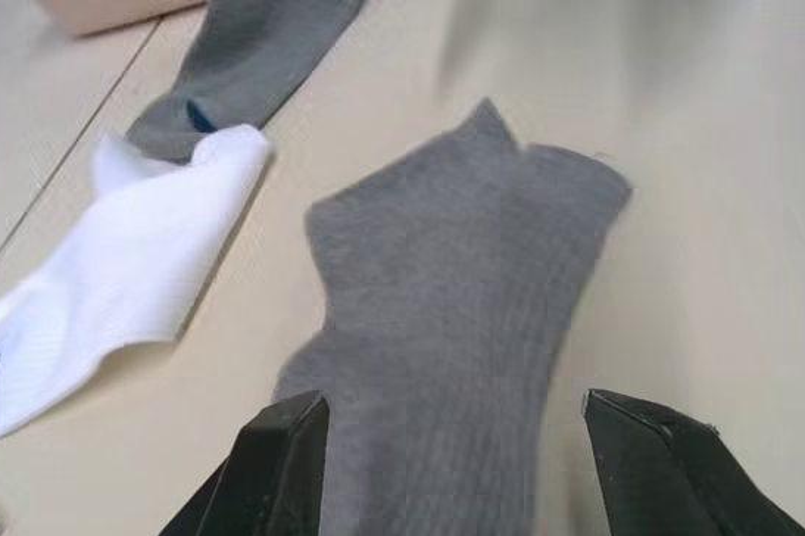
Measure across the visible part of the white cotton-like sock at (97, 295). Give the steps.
Real size ≈ 14.2 cm
Edges: (0, 434), (211, 134)
Size in the image = √((211 - 0)² + (434 - 134)²) = 367 px
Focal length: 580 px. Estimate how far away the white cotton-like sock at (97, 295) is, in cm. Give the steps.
Distance = focal length × real size / size in the image = 580 × 14.2 / 367 = 22.4 cm
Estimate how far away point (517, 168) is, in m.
0.184
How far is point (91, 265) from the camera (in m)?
0.220
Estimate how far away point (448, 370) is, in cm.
12.6
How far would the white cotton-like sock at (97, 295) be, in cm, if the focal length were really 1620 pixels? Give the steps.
Distance = focal length × real size / size in the image = 1620 × 14.2 / 367 = 62.7 cm
